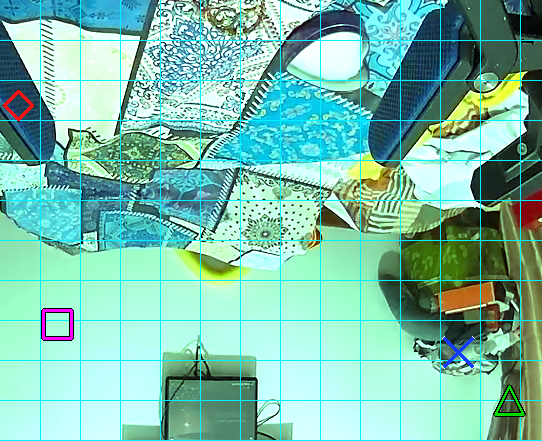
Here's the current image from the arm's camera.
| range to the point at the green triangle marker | 1.69 m |
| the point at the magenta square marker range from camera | 1.36 m |
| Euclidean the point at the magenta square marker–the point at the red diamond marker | 1.60 m |
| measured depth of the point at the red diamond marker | 0.08 m |
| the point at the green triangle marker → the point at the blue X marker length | 0.63 m |
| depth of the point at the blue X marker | 1.60 m |
